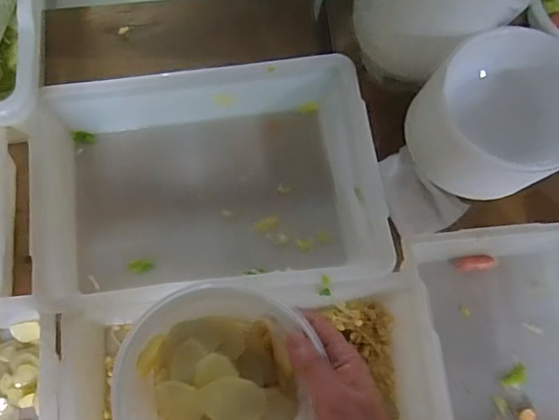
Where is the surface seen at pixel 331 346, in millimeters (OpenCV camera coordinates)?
(38, 105, 393)

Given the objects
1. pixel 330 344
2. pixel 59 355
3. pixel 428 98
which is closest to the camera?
pixel 330 344

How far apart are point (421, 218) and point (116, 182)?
405 mm

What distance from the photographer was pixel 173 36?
719mm

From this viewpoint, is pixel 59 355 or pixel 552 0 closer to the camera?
pixel 59 355

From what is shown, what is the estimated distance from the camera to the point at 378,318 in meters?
0.620

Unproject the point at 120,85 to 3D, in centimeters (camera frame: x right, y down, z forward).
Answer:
(-20.7, -16.1, 62.4)

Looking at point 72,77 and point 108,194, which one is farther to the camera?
point 72,77

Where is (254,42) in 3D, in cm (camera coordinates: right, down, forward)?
(-4.1, -25.1, 75.3)

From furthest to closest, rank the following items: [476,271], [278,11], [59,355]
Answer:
[278,11], [476,271], [59,355]

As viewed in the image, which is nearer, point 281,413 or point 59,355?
point 281,413

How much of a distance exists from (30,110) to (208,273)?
0.985 ft

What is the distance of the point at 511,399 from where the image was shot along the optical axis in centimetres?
65.1

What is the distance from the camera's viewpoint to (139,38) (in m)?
0.719

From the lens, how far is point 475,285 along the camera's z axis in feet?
2.219

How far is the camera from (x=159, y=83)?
63.9 centimetres

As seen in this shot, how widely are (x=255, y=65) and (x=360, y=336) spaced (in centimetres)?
36.3

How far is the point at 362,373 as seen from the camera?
1.239 ft

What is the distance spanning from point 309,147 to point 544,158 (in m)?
0.265

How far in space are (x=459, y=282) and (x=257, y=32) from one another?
1.471ft

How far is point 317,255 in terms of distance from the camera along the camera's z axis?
0.656m

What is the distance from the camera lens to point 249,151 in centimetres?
67.2

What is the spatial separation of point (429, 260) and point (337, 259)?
121 millimetres
